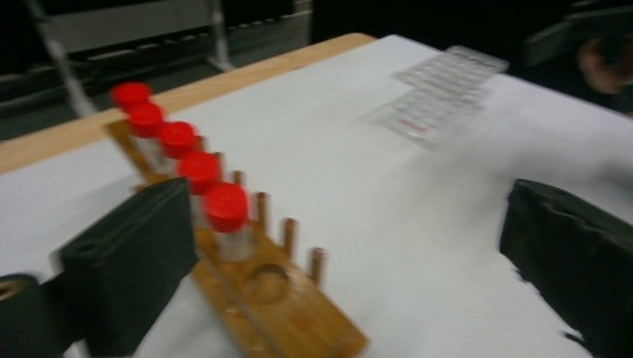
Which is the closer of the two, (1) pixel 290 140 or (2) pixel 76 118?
(1) pixel 290 140

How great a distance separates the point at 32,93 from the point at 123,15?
1.934 ft

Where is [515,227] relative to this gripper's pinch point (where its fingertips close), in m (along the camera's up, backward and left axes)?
(-0.005, 0.033, -0.040)

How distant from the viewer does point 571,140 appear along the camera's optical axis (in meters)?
0.440

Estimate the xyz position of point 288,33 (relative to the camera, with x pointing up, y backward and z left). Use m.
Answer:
(1.069, -2.366, 0.203)

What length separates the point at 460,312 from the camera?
0.818ft

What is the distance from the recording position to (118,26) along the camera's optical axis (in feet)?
4.817

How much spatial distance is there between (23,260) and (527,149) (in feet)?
1.785

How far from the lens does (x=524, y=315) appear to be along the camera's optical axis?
0.250 metres

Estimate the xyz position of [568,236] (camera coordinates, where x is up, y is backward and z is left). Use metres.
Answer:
(-0.012, -0.066, -0.052)

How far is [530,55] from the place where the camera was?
29.6cm

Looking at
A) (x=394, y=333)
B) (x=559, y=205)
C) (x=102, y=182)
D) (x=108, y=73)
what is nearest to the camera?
(x=559, y=205)

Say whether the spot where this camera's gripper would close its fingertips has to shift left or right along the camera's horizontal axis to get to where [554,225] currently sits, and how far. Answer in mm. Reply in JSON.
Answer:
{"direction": "right", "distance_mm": 42}

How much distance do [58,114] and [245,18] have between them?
140.1 cm

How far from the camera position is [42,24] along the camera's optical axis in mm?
1254

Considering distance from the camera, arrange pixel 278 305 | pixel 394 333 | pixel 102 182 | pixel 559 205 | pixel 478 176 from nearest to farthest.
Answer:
pixel 559 205 → pixel 278 305 → pixel 394 333 → pixel 102 182 → pixel 478 176

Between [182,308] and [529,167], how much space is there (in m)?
0.402

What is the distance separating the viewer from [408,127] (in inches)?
17.19

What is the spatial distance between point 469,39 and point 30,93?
1928 millimetres

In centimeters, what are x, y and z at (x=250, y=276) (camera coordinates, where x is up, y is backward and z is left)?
(-5.0, -16.7, 3.4)

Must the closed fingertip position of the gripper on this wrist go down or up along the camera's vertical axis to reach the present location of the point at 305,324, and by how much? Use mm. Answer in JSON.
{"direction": "down", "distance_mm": 60}

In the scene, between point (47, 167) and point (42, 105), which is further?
point (42, 105)

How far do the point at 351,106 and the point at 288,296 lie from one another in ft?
1.171

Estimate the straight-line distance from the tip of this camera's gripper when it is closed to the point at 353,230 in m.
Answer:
0.196

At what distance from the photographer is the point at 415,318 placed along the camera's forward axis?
0.244 metres

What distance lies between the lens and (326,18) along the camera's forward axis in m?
1.528

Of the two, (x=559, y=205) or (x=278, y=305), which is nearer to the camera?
(x=559, y=205)
